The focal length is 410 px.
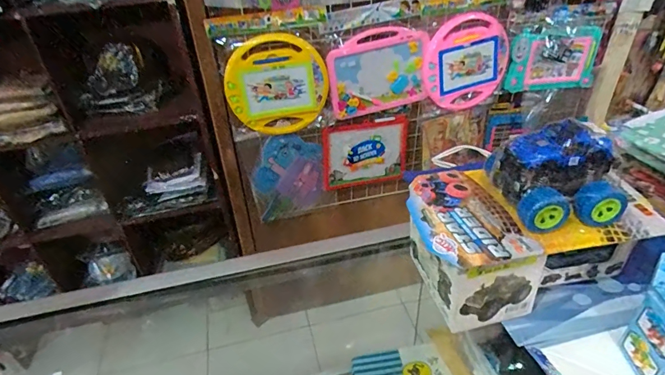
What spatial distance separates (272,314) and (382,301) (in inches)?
18.02

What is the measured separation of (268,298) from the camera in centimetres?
165.3

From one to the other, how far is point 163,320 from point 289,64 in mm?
1075

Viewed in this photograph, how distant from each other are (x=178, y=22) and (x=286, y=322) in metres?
1.18

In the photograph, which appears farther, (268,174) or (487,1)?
(268,174)

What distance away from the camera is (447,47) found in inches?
46.71

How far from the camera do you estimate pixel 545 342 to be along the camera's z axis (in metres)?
0.38

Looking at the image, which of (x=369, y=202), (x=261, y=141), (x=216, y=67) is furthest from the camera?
(x=369, y=202)

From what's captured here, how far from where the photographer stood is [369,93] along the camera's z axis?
123.3 cm

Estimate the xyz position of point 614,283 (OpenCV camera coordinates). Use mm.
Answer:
(295, 100, 426)

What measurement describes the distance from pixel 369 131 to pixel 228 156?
0.46m

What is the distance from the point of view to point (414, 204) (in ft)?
1.35

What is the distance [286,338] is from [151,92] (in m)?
1.07

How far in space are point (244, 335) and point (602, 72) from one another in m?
1.66

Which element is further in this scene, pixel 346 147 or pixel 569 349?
pixel 346 147

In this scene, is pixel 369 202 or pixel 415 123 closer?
pixel 415 123

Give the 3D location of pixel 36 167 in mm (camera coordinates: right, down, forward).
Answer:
(-862, -58, 1186)

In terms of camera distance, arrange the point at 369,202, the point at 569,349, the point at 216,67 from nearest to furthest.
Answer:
the point at 569,349 → the point at 216,67 → the point at 369,202

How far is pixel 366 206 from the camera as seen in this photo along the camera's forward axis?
4.966 feet

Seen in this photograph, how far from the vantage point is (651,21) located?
63.60 inches

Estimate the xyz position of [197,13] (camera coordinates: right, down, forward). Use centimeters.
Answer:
(-35.8, -46.1, 108.2)

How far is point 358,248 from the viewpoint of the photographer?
1.631 ft

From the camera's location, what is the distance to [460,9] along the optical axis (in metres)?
1.15
